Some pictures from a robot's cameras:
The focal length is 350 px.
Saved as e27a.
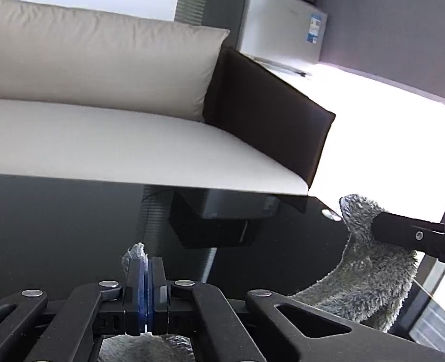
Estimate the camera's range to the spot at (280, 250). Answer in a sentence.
It's 18.3 inches away.
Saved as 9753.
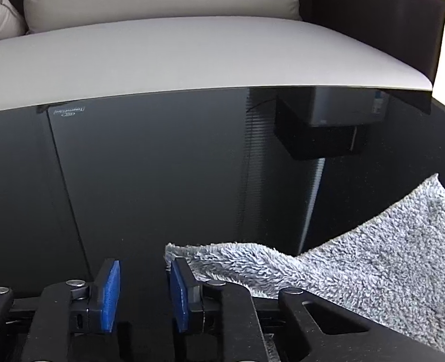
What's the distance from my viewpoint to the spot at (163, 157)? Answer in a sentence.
The camera is 11.8 inches from the spot at (163, 157).
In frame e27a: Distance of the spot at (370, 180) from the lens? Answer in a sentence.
It's 57.3 inches away.
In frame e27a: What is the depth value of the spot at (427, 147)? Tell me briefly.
46.8 inches from the camera.
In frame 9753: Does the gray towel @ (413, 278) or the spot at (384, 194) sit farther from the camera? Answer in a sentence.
It's the spot at (384, 194).
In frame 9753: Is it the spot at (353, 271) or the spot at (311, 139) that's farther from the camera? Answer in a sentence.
The spot at (311, 139), it's more distant.
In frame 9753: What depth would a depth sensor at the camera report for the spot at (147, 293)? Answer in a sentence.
The camera is 7.5 inches from the spot at (147, 293).
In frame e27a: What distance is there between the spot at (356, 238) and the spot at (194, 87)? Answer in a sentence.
It comes to 44.8 inches.
